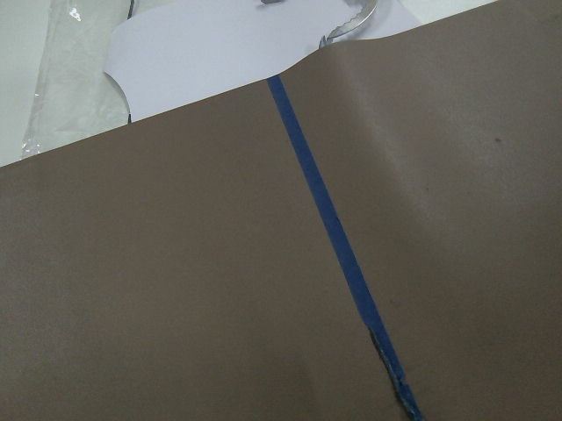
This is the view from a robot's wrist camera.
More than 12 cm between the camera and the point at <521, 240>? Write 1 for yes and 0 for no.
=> 1
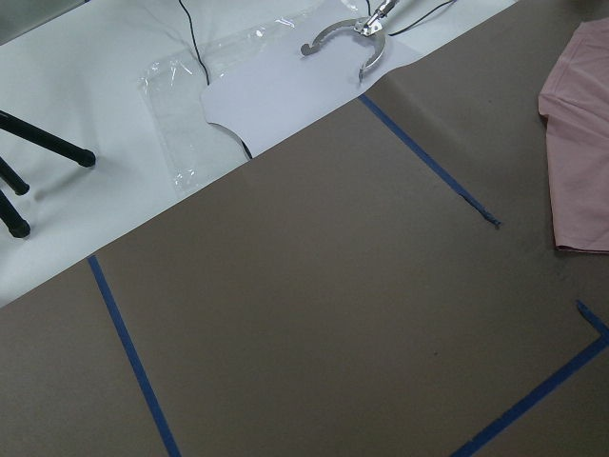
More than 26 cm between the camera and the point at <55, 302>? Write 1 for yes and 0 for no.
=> 1
